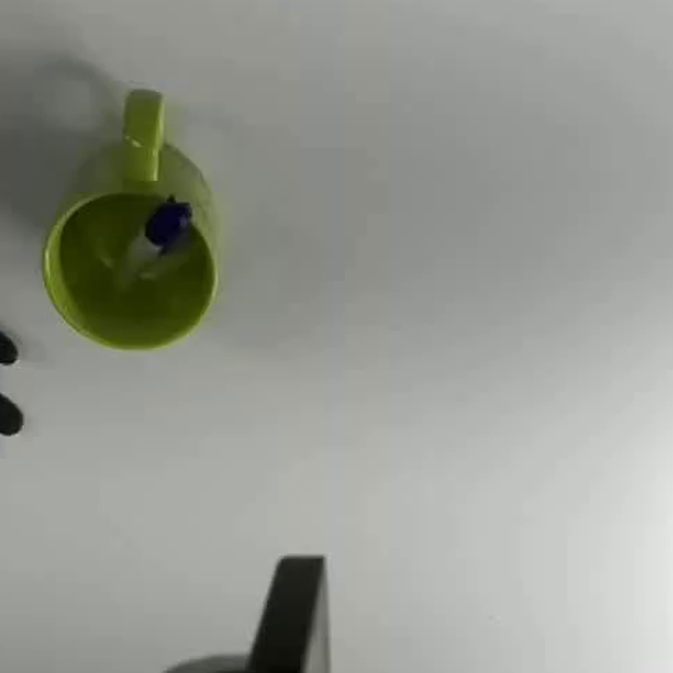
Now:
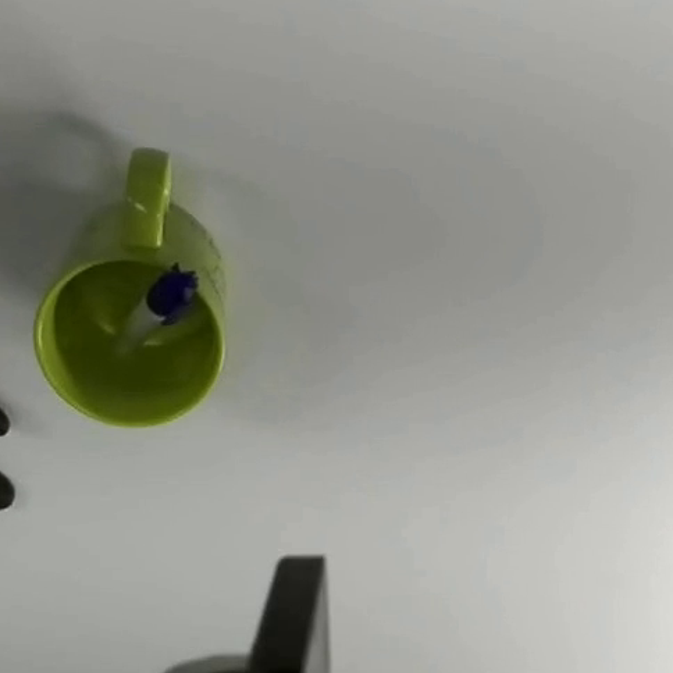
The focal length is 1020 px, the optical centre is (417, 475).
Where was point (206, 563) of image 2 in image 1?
[203, 485]
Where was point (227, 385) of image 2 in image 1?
[219, 311]
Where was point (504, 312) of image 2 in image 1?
[477, 244]
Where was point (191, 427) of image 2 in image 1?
[185, 350]
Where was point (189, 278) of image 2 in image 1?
[184, 209]
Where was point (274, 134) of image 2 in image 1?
[259, 76]
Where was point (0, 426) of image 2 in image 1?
[9, 355]
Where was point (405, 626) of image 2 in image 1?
[389, 544]
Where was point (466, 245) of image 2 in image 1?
[441, 180]
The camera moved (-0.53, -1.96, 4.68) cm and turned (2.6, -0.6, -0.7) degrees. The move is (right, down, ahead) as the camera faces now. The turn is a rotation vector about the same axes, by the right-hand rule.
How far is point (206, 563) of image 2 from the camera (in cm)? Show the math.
Same point in image 1: (203, 485)
Lens distortion: small
With the camera's turn undone = (203, 485) rotated by (-2.6, 0.6, 0.7) degrees = (213, 529)
Shift in y = 529 - 563 = -34 px
Pixels from centre = 529 - 475 = 54 px
Depth = (focal length * move down - pixels from centre * move ahead) / shift = (1020 * (-1.96) - 54 * 4.68) / (-34) = (-1999.2 - 252.72) / (-34) = -2251.92 / (-34) = 66.2 cm
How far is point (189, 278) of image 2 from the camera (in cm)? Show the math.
Same point in image 1: (184, 209)
Lens distortion: small
With the camera's turn undone = (184, 209) rotated by (-2.6, 0.6, 0.7) degrees = (201, 256)
Shift in y = 256 - 278 = -22 px
Pixels from centre = 256 - 475 = -219 px
Depth = (focal length * move down - pixels from centre * move ahead) / shift = (1020 * (-1.96) - (-219) * 4.68) / (-22) = (-1999.2 - (-1024.92)) / (-22) = -974.28 / (-22) = 44.3 cm
